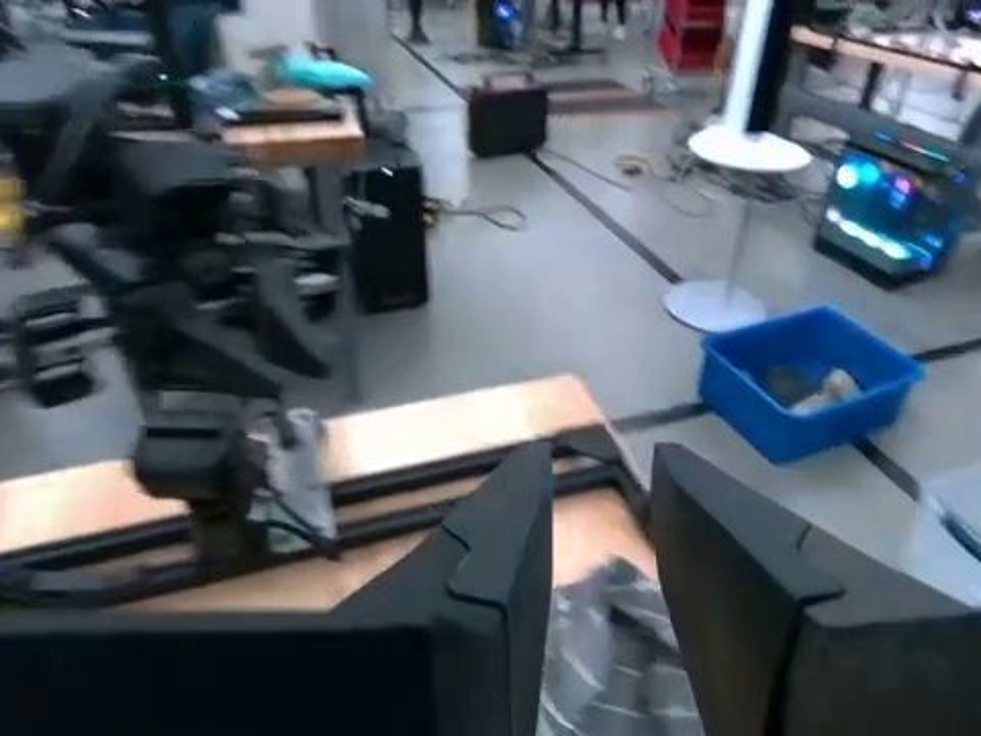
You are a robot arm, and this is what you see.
Before grasping the grey checked cloth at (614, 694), what lateral and vertical alignment move is needed? Reply in plain English.
Move 4.4 centimeters to the right and 32.5 centimeters down to align with the grey checked cloth.

Estimate how far from the lens the grey checked cloth is. Reply in plain English.
Depth: 46.5 centimeters.

